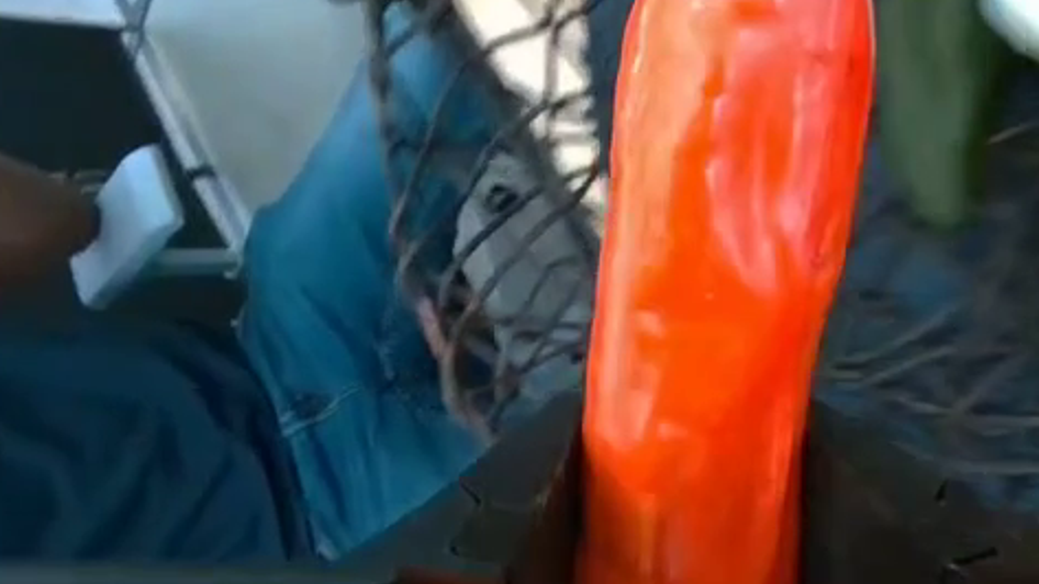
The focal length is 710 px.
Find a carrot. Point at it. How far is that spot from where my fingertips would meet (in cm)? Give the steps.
Where the fingertips would meet: at (671, 417), depth ≈ 10.9 cm
Carrot: at (699, 490), depth ≈ 8.0 cm
Forward = object depth − fingertip depth = 8.0 − 10.9 = -2.9 cm
Right of the fingertips ≈ 0.0 cm
Down from the fingertips ≈ 0.3 cm
Total distance = √(forward² + right² + down²) = √((-2.9)² + 0.0² + 0.3²) = 2.9 cm
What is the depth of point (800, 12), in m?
0.08
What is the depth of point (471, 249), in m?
0.23
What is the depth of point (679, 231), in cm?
7.8
